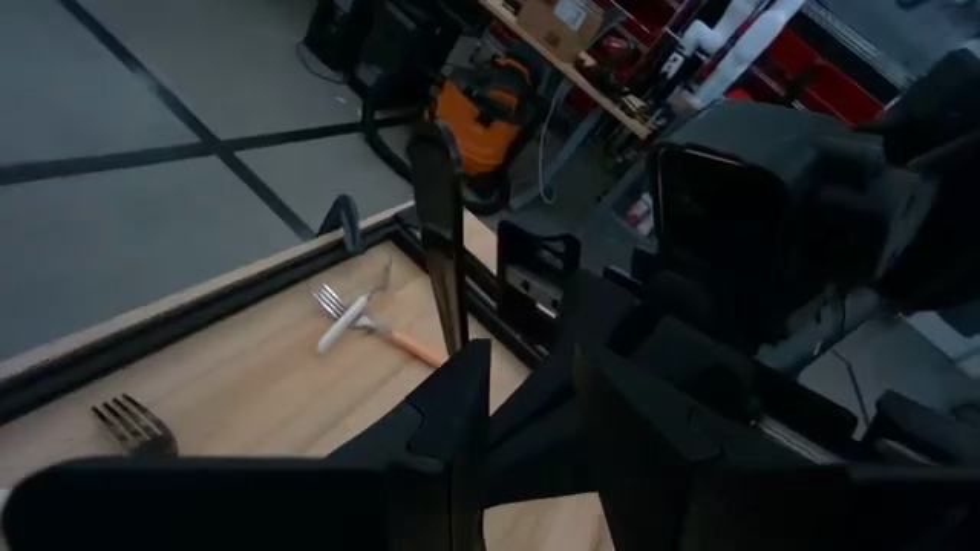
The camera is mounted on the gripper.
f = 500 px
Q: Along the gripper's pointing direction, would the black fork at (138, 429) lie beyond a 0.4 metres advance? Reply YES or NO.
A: NO
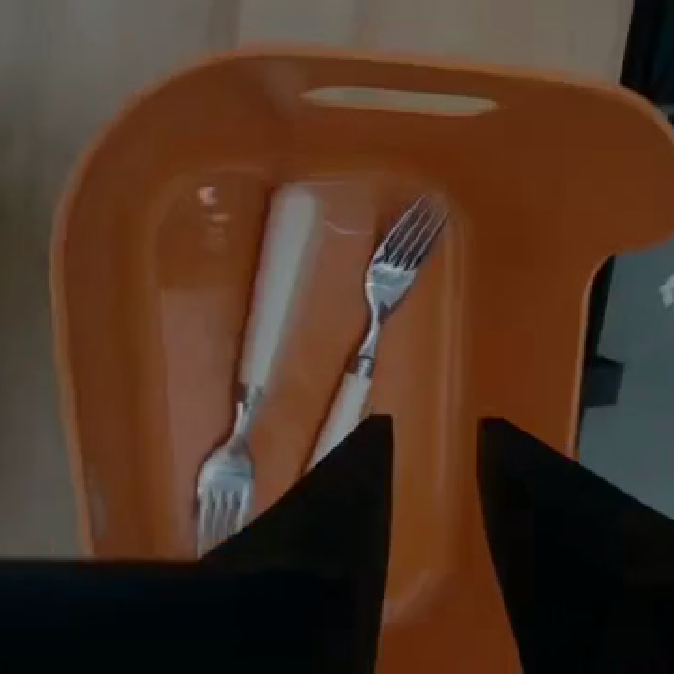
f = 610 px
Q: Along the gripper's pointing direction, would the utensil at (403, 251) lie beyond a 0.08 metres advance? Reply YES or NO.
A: YES
